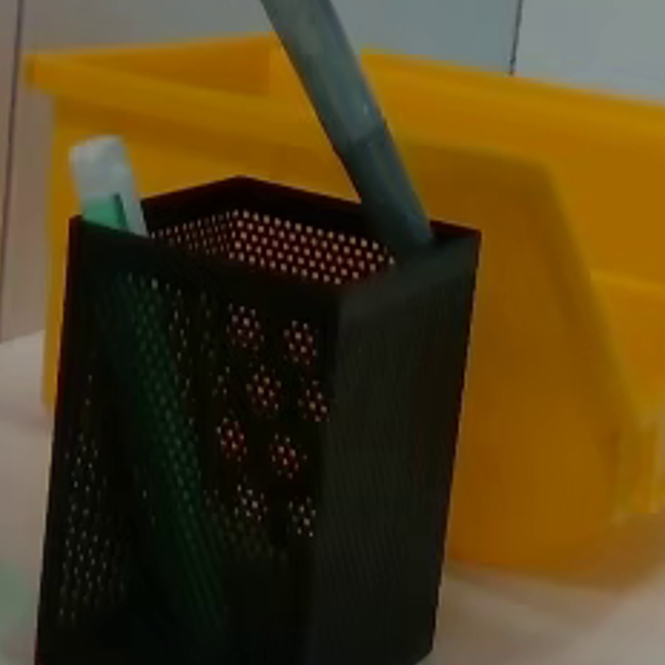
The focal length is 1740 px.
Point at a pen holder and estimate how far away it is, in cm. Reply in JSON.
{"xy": [265, 371], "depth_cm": 37.6}
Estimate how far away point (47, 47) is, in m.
0.639
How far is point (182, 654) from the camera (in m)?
0.393
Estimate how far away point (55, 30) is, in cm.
64.2
